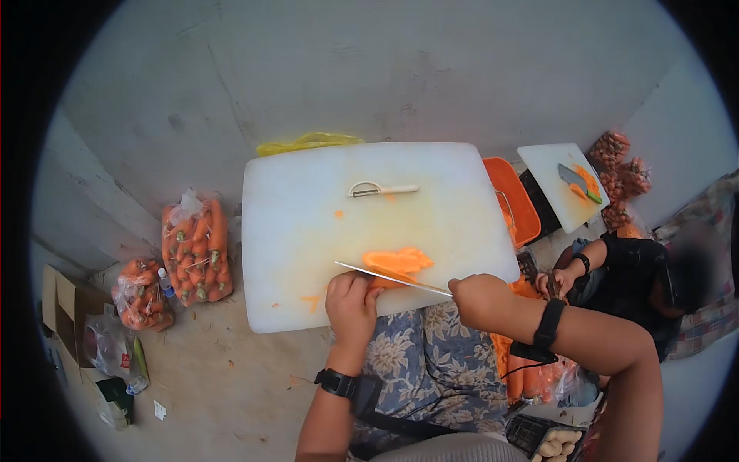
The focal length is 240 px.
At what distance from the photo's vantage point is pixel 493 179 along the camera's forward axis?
74.9 centimetres

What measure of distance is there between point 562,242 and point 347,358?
52.01 inches

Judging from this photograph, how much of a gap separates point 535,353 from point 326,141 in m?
0.675

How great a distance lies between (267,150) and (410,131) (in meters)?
0.477

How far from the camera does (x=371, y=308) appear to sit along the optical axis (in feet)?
1.184

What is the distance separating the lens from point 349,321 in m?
0.319

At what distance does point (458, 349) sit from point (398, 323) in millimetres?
140

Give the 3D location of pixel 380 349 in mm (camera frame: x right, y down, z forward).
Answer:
(-18, 185, 389)

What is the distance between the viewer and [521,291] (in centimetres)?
67.9

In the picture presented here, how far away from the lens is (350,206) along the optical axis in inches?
17.22

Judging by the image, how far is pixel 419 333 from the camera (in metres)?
0.420

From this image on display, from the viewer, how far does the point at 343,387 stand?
0.298m

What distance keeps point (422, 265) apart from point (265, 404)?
757 mm

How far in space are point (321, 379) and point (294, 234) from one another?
0.833ft

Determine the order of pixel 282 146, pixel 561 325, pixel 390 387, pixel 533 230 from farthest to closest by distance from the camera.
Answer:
pixel 533 230 → pixel 282 146 → pixel 390 387 → pixel 561 325

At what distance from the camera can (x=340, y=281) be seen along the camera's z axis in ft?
1.130

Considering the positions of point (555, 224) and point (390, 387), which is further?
point (555, 224)

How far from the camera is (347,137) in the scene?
614 mm

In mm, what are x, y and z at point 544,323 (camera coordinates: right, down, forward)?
(184, 95, 229)

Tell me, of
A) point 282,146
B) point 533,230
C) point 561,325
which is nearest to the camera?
point 561,325

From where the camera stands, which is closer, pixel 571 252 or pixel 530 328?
pixel 530 328

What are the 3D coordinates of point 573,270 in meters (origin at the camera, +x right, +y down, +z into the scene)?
(0.509, 0.072, 0.511)
